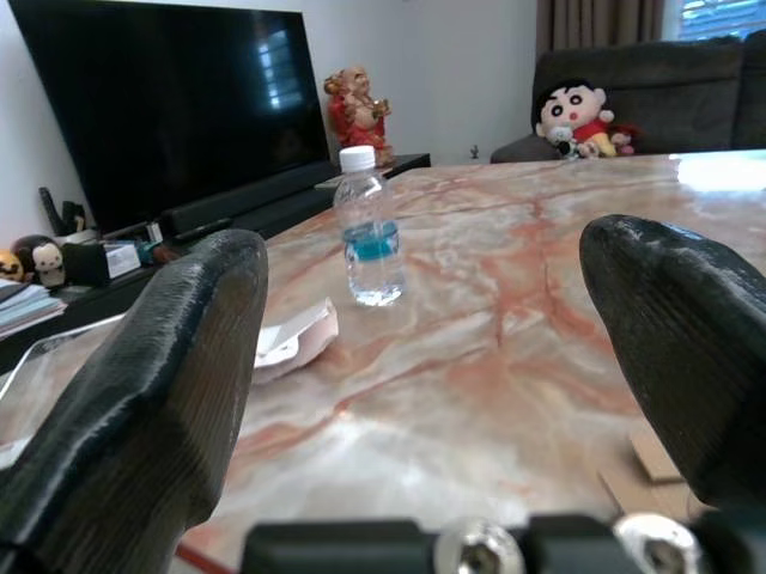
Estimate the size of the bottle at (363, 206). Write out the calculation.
Real size ≈ 14.0 cm
Edges: (354, 148), (379, 305)
Size in pixels = √((379 - 354)² + (305 - 148)²) = 159 px
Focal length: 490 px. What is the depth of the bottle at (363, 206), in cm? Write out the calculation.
Distance from the camera = focal length × real size / size in pixels = 490 × 14.0 / 159 = 43.1 cm
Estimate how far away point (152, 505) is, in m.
0.06
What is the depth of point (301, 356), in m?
0.35
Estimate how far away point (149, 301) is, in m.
0.07
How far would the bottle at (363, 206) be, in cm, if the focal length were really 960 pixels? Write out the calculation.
Distance from the camera = focal length × real size / size in pixels = 960 × 14.0 / 159 = 84.5 cm
